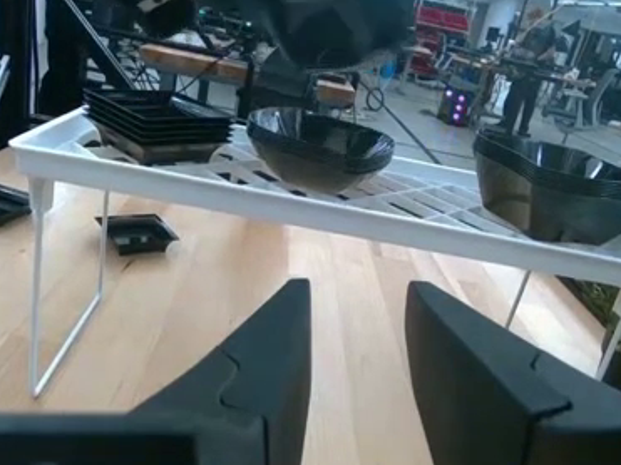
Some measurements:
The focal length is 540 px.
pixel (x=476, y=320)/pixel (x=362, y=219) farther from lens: pixel (x=362, y=219)
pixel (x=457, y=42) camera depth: 4042 mm
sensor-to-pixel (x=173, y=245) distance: 525 mm
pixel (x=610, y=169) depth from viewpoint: 333 mm
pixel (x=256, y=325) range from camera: 83 mm
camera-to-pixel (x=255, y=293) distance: 474 mm
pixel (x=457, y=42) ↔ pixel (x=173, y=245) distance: 3989 mm
